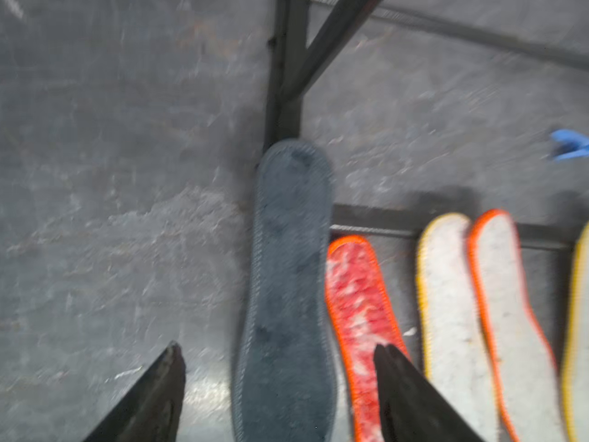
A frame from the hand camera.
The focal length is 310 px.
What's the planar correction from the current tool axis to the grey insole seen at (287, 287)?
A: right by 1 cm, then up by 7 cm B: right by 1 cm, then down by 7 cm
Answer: B
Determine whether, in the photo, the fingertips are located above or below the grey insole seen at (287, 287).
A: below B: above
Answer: A
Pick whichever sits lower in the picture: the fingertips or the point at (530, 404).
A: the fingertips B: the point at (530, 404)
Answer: B
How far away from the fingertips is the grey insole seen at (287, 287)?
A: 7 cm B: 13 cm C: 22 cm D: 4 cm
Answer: B
